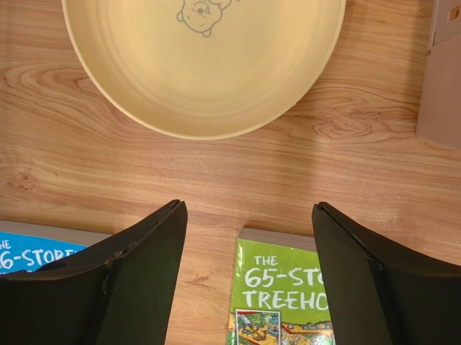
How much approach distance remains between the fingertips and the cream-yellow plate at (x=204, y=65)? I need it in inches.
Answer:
Around 5.7 inches
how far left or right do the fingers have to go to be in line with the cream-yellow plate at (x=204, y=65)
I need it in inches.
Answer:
Left: 1.4 inches
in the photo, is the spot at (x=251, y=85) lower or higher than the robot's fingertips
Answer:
Higher
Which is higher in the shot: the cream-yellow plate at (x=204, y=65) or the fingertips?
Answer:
The cream-yellow plate at (x=204, y=65)
